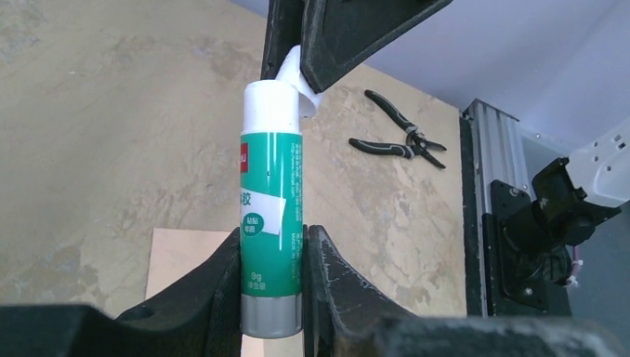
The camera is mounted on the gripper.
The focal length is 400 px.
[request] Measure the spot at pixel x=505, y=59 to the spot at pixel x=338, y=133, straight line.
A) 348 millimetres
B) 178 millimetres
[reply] A
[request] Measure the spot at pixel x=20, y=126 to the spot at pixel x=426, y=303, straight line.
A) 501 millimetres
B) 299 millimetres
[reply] A
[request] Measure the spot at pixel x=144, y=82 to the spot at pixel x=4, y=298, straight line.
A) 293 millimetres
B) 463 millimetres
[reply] A
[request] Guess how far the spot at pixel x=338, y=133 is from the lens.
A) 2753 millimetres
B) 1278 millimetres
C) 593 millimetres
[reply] C
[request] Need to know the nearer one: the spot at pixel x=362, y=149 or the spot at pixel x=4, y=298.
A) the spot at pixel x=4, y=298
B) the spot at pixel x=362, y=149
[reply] A
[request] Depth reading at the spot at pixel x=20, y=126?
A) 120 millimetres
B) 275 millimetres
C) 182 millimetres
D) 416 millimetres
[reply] D
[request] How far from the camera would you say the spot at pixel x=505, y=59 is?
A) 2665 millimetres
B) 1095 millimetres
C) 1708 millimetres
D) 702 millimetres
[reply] D
